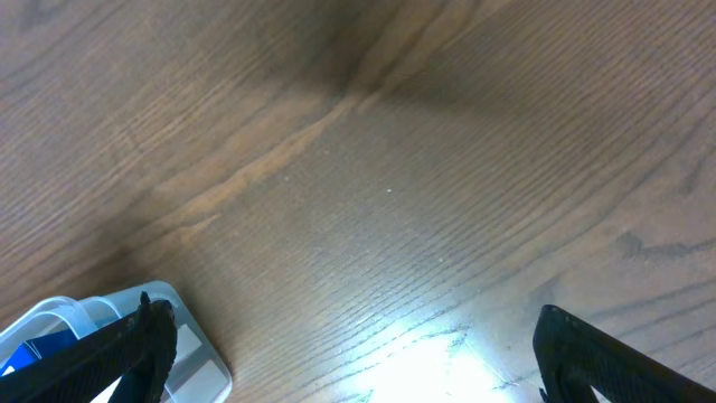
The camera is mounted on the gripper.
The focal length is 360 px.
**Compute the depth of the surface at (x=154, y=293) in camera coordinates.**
Around 11.2 in

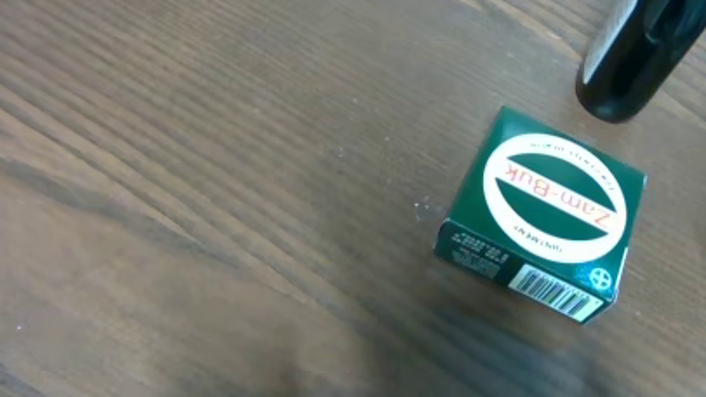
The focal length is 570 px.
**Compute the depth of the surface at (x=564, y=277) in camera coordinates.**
Around 7.2 in

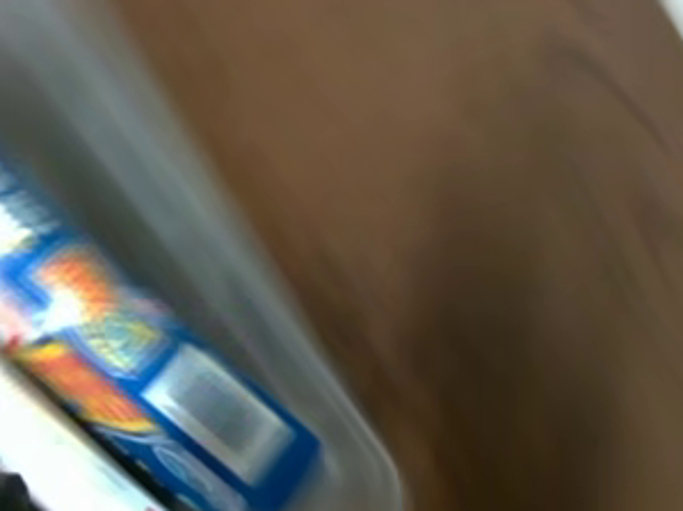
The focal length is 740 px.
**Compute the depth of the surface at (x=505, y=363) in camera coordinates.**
Around 14.3 in

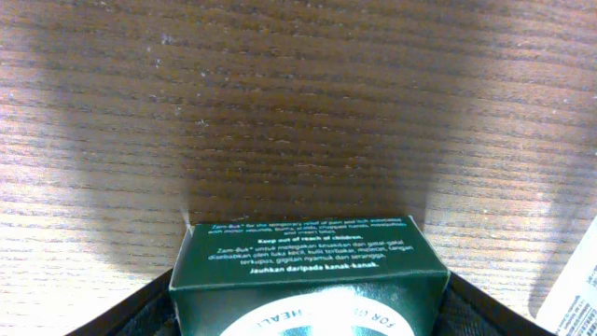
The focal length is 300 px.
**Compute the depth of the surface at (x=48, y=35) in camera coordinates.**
Around 2.5 in

